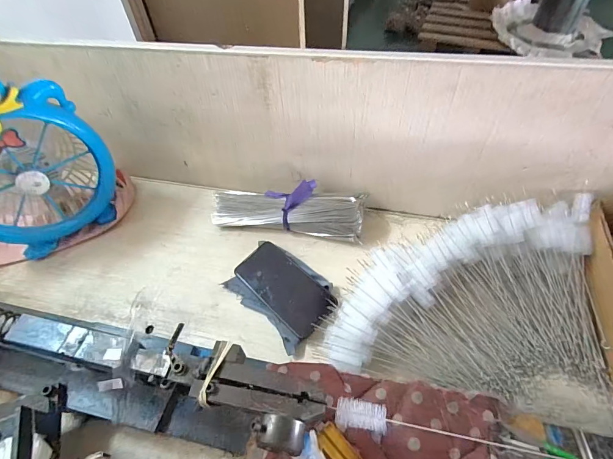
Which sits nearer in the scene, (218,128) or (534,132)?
(534,132)

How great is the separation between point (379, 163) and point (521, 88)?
8.17 inches

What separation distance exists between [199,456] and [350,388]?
0.199 metres

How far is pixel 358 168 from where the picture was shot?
0.569 metres

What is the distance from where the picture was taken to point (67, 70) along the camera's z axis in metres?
0.546

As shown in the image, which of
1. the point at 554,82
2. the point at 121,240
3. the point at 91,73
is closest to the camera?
the point at 554,82

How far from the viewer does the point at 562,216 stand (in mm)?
488

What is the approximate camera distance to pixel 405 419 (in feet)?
1.184

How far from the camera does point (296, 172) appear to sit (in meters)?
0.605

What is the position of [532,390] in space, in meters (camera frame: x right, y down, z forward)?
(0.285, 0.204, 0.432)

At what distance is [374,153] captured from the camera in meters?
0.539

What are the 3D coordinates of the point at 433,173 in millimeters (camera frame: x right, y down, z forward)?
(201, -89, 541)

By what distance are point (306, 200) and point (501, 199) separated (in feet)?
0.992

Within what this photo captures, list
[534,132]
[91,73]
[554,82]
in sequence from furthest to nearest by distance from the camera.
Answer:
[91,73] > [534,132] > [554,82]

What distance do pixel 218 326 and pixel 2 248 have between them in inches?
16.86

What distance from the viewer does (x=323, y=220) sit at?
56.2cm

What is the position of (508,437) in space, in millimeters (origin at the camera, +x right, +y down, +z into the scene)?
(210, 216, 355)

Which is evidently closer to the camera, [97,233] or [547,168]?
[547,168]

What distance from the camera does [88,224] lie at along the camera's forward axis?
628mm

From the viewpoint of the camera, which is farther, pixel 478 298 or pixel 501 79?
pixel 478 298

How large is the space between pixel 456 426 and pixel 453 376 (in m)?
0.082

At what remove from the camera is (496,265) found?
1.606 ft

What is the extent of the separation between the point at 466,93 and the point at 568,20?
2.492 metres
